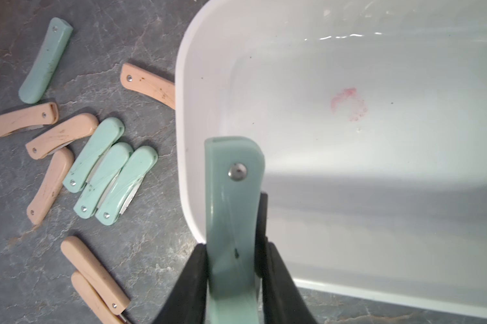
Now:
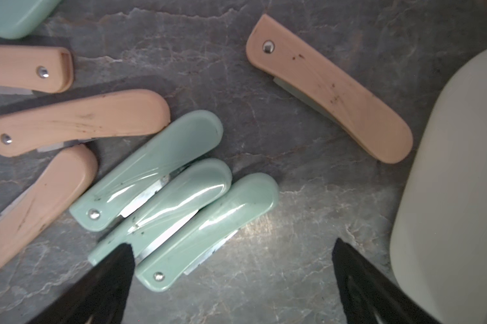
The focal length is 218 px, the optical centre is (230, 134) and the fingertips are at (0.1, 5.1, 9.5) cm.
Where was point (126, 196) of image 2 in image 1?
[84, 170]
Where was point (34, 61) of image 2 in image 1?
[40, 110]
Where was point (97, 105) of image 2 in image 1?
[65, 124]
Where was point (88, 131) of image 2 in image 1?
[63, 138]
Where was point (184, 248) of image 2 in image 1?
[114, 195]
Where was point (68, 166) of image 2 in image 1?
[59, 158]
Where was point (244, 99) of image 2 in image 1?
[131, 107]
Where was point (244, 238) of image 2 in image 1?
[149, 188]
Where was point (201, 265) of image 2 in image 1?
[129, 208]
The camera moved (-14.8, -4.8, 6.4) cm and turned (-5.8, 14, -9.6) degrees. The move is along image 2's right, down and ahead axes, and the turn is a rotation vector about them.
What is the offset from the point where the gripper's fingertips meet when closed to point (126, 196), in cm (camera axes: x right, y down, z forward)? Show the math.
Same point in image 1: (84, 170)
Lens distortion: small
With the camera's turn undone = (84, 170) rotated by (5.8, -14, 9.6) degrees = (-12, 118)
Parallax in x = -12 - 126 = -138 px
Pixels from centre = -12 - 230 = -242 px
Depth = (focal length · move right - pixels from centre · move ahead) / parallax = (218 · (-14.8) - (-242) · 6.4) / (-138) = (-3226.4 - (-1548.8)) / (-138) = -1677.6 / (-138) = 12.2 cm
Right of the camera ≈ -5.8 cm
Down from the camera ≈ 3.3 cm
From the fingertips = (right, down, depth) - fingertips = (-5.8, 3.3, 12.2) - (0.1, 5.1, 9.5) = (-5.9, -1.8, 2.7) cm
Is that point where the fingertips would close? no
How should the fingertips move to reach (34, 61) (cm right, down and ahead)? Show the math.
Same point in image 1: (40, 110)
Lens distortion: small
With the camera's turn undone = (40, 110) rotated by (5.8, -14, 9.6) degrees = (-78, 28)
Parallax in x = -78 - 34 = -112 px
Pixels from centre = -78 - 230 = -308 px
Depth = (focal length · move right - pixels from centre · move ahead) / parallax = (218 · (-14.8) - (-308) · 6.4) / (-112) = (-3226.4 - (-1971.2)) / (-112) = -1255.2 / (-112) = 11.2 cm
Right of the camera ≈ -10.1 cm
Down from the camera ≈ -3.5 cm
From the fingertips = (right, down, depth) - fingertips = (-10.1, -3.5, 11.2) - (0.1, 5.1, 9.5) = (-10.2, -8.6, 1.7) cm
Is that point where the fingertips would close? no
